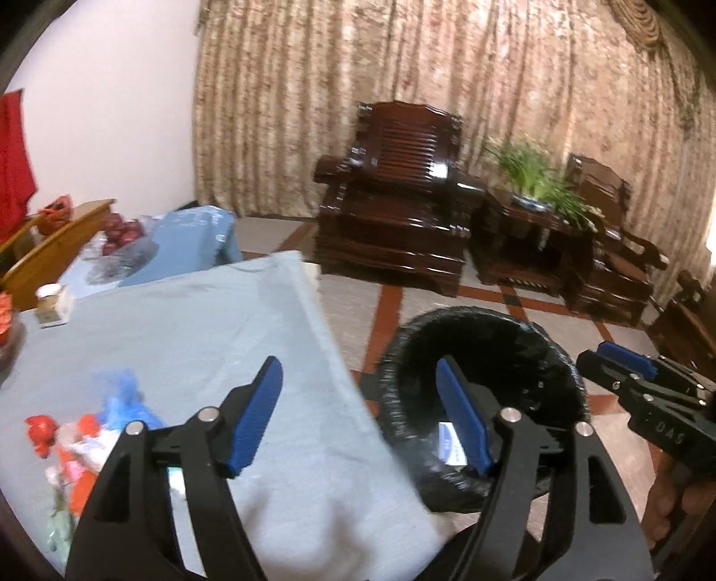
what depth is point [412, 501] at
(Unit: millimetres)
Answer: About 219 millimetres
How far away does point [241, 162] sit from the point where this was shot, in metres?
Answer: About 2.02 metres
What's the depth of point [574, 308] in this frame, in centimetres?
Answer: About 137 centimetres
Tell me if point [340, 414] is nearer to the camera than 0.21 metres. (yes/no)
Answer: No
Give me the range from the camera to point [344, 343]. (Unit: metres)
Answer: About 1.11 metres
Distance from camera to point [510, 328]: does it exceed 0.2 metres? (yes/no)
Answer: Yes
